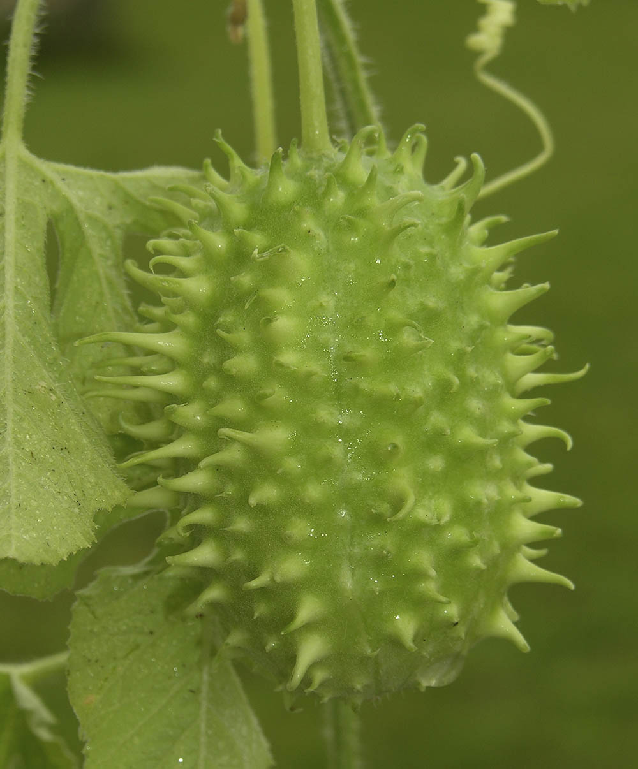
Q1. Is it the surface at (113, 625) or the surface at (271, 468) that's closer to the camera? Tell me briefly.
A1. The surface at (271, 468) is closer.

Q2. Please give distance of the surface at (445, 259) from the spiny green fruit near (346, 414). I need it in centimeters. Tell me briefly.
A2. Looks like 2.1 centimetres.

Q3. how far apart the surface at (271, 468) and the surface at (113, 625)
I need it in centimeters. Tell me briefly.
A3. 4.1 centimetres or so.

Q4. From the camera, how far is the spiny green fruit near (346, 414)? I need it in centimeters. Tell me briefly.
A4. Close to 16.5 centimetres.

